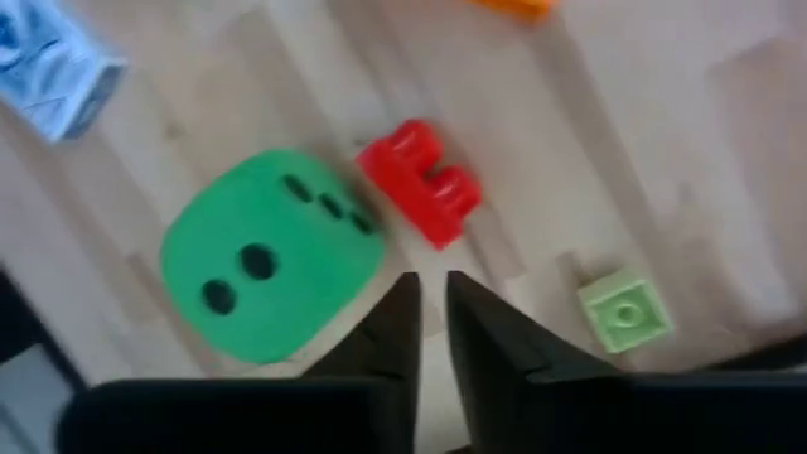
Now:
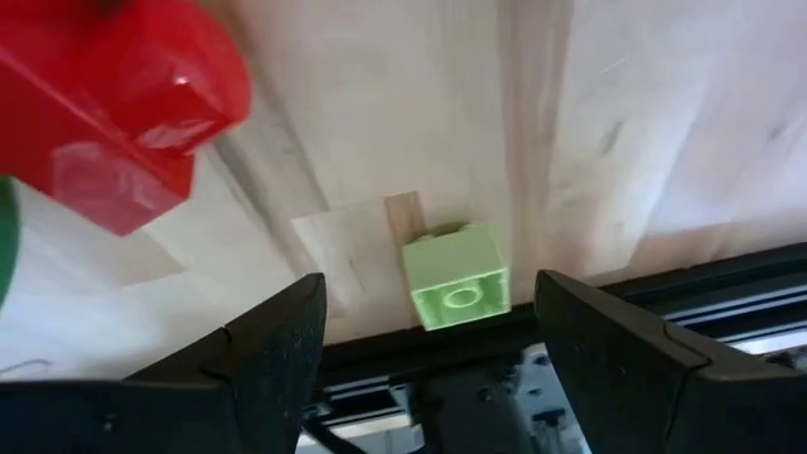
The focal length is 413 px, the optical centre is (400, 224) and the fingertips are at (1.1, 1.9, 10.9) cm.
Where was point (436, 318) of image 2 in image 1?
[615, 338]
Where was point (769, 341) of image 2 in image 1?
out of view
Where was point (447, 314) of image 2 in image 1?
[622, 334]
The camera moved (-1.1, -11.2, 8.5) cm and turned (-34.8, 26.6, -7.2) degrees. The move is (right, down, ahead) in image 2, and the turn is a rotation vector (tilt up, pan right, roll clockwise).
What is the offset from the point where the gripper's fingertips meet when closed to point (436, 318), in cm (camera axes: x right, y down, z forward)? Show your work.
Same point in image 1: (615, 338)
Lens distortion: small
Corrected for the turn = (615, 338) rotated by (34.8, -26.6, 7.2) degrees = (405, 89)
Disparity in y = 89 - 318 = -229 px
Pixels from centre = 89 - 224 = -135 px
Depth = (focal length * move down - pixels from centre * move ahead) / disparity = (413 * (-11.2) - (-135) * 8.5) / (-229) = (-4625.6 - (-1147.5)) / (-229) = -3478.1 / (-229) = 15.2 cm
Right of the camera = (x - centre x) * depth / focal length = (436 - 400) * 15.2 / 413 = 1.3 cm
Down from the camera = (y - centre y) * depth / focal length = (318 - 224) * 15.2 / 413 = 3.5 cm
Offset = (right, down, depth) - fingertips = (1.3, 3.5, 15.2) - (1.1, 1.9, 10.9) = (0.2, 1.6, 4.3) cm
Between the fingers? no
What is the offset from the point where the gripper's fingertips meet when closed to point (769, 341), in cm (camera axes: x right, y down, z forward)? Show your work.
Same point in image 1: out of view, so can't triangulate
Estimated depth ~ 24.7 cm
Right of the camera ~ 22.5 cm
Down from the camera ~ 7.1 cm
Offset = (right, down, depth) - fingertips = (22.5, 7.1, 24.7) - (1.1, 1.9, 10.9) = (21.4, 5.2, 13.8) cm
Between the fingers? no
